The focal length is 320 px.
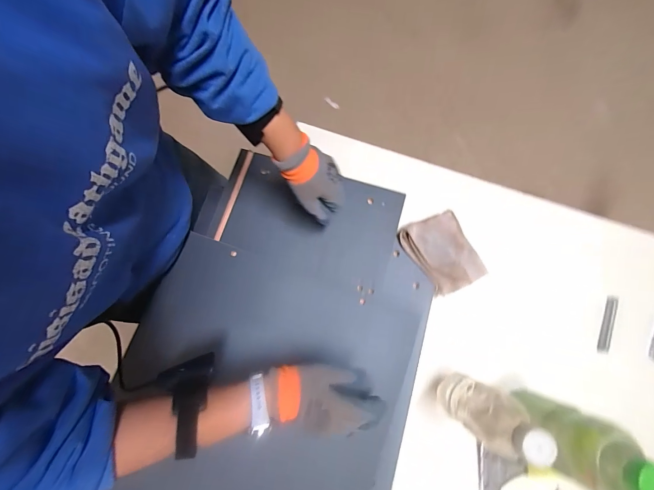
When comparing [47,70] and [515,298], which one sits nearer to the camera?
[47,70]

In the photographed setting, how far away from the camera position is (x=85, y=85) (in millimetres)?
217

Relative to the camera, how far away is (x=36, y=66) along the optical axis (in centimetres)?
18.8

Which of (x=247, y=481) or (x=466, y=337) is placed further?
(x=466, y=337)

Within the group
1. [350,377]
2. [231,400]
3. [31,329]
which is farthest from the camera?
[350,377]

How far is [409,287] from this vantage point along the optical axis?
1.856 feet

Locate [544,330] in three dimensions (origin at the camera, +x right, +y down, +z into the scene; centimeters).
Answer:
(42.6, 16.8, 61.8)

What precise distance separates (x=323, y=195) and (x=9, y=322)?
14.44 inches

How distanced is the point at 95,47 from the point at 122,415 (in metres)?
0.339

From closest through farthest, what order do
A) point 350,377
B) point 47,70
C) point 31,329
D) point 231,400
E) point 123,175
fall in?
point 47,70 < point 31,329 < point 123,175 < point 231,400 < point 350,377

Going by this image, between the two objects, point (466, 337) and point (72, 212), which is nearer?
point (72, 212)

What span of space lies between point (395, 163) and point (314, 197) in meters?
0.270

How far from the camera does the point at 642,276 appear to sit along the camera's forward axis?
1.896 feet

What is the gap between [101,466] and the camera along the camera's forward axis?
0.291 m

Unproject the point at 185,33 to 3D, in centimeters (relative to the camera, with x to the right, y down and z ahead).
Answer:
(-13.7, -20.5, 30.6)

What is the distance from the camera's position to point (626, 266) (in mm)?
583

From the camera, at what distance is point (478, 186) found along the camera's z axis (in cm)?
64.7

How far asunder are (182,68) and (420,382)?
0.640 m

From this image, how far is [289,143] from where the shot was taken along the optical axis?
0.438m

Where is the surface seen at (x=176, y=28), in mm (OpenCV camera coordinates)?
(-143, -205, 299)

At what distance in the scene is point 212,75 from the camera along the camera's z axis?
0.340 m

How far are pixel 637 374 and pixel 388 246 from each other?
0.491m

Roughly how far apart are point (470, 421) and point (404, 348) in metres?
0.134
